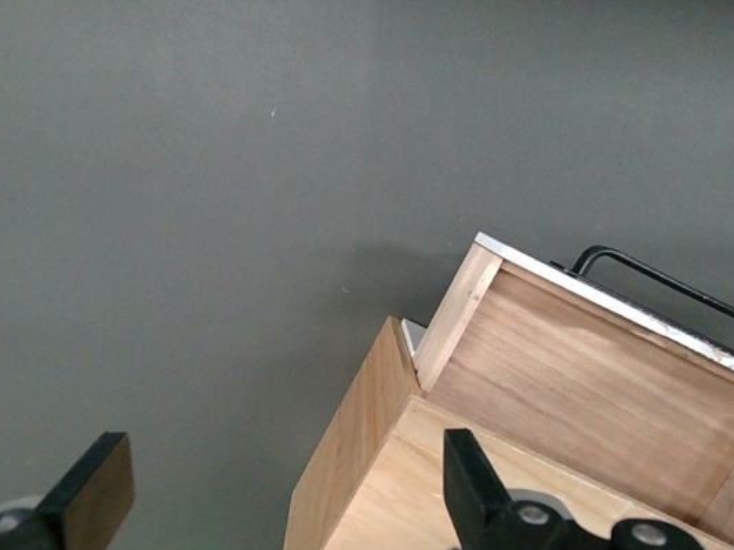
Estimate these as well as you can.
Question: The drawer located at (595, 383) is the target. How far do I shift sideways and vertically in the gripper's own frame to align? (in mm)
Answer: 253 millimeters right / 72 millimeters down.

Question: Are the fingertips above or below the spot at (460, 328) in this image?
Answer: Below.

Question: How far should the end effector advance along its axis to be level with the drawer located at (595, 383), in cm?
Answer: About 30.5 centimeters.

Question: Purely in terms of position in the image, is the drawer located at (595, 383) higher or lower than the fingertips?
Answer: Higher.

